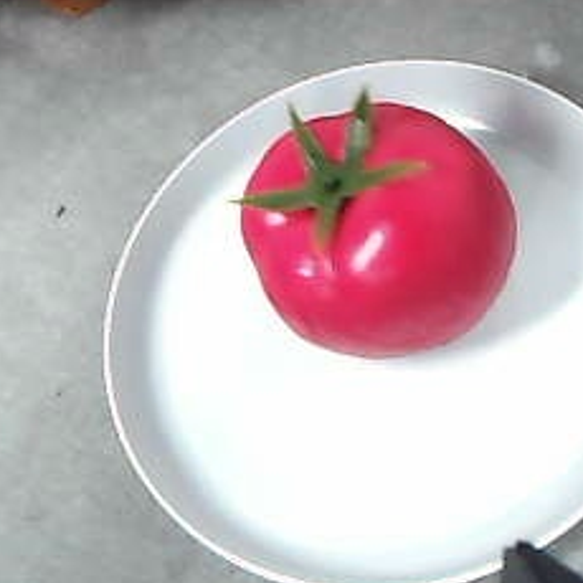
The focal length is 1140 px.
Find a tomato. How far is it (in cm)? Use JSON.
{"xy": [378, 221], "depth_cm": 32.1}
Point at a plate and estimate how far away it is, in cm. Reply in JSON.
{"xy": [340, 475], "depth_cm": 36.4}
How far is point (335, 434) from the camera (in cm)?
37.0
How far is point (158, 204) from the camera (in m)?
0.411
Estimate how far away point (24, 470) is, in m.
0.409
